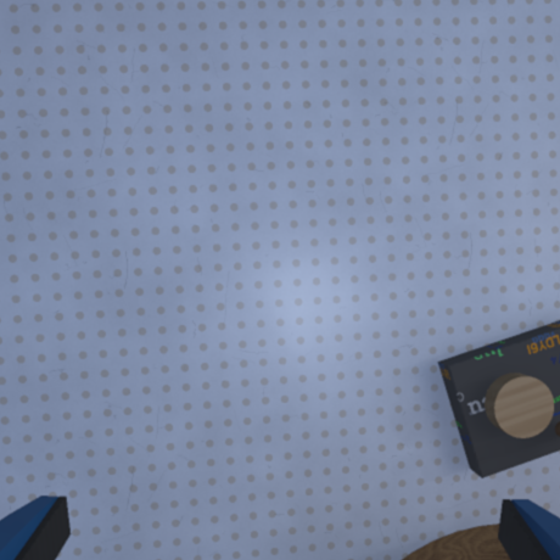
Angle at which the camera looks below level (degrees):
85 deg
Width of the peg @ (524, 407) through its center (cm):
3 centimetres
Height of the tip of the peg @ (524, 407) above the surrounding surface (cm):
1 centimetre
